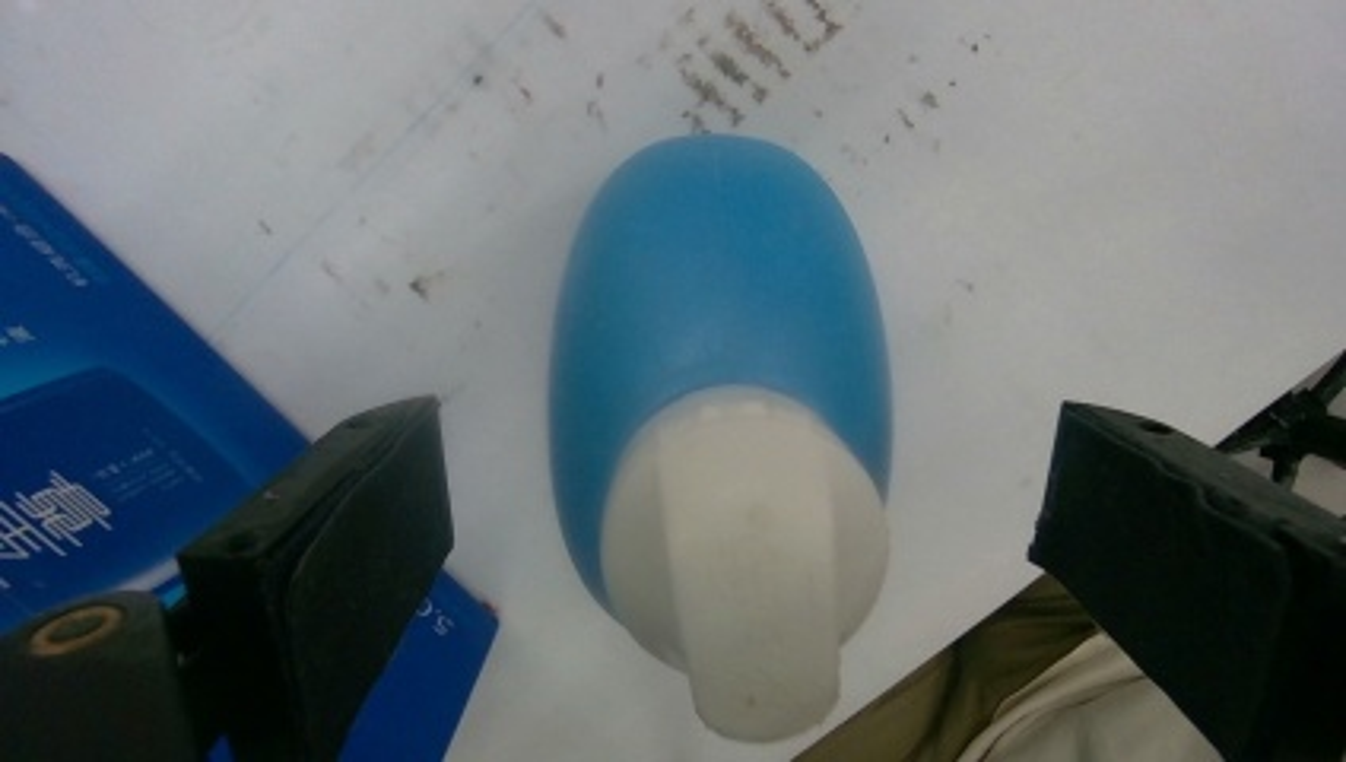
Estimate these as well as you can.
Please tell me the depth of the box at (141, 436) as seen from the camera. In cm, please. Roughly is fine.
20 centimeters
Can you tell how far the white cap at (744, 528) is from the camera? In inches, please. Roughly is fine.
3 inches
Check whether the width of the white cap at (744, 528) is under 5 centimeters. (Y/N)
Y
